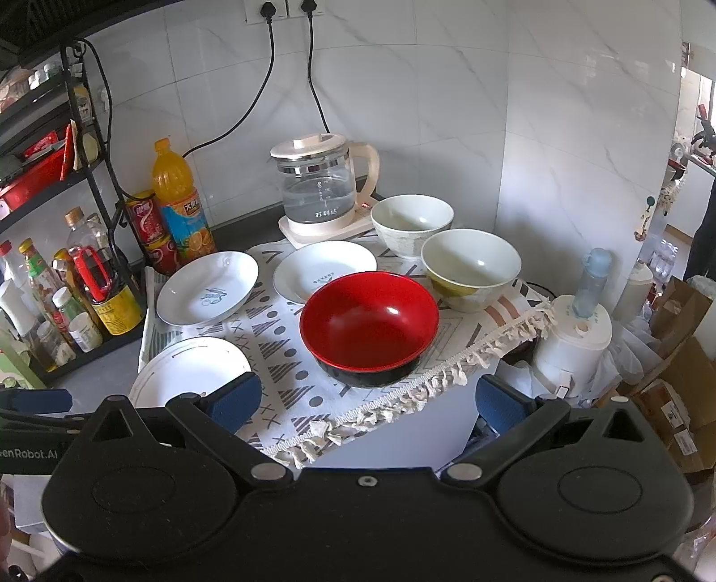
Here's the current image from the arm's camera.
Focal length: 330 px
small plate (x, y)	[325, 271]
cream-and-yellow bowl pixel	[470, 267]
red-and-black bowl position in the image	[369, 327]
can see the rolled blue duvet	0.
